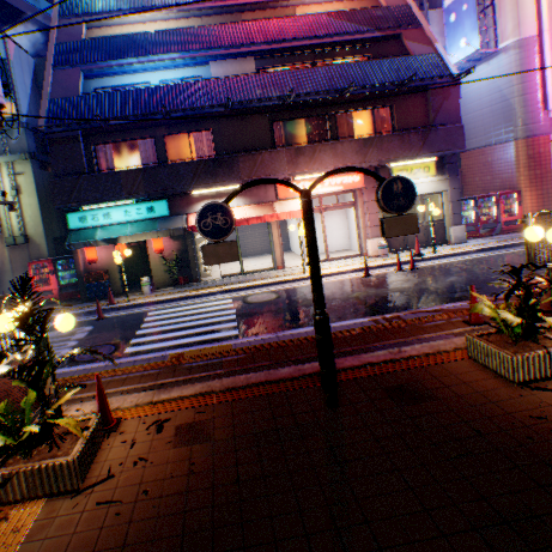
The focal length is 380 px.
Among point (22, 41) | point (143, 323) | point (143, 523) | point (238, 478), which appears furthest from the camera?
point (22, 41)

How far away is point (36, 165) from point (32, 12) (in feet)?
95.6

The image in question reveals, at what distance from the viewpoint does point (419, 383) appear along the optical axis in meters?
6.30

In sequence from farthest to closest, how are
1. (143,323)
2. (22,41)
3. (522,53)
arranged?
1. (22,41)
2. (522,53)
3. (143,323)

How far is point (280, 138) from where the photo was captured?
17404mm

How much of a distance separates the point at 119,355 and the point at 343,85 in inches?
546

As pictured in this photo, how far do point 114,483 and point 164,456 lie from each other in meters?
0.66

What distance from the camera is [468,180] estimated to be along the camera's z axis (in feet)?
75.3

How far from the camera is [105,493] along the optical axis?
462 cm

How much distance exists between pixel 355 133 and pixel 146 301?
40.5 feet

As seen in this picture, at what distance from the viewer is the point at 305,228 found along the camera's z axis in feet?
17.7

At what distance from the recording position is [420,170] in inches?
706

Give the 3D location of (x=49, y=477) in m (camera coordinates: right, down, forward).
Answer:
(-2.68, 2.34, 4.56)

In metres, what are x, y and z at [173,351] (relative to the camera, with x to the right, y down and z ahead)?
(-2.55, 1.80, 9.42)

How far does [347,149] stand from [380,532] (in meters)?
14.9

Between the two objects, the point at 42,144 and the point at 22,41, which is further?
the point at 22,41

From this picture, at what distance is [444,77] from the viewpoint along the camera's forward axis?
1660 cm

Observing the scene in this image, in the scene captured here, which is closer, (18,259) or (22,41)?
(18,259)

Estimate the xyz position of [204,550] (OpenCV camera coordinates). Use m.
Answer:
(-0.69, 2.52, 3.79)

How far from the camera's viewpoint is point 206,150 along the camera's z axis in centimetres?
1698

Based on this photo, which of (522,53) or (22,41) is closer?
(522,53)

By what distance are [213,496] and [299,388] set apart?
2.46m

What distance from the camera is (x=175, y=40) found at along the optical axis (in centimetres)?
1678
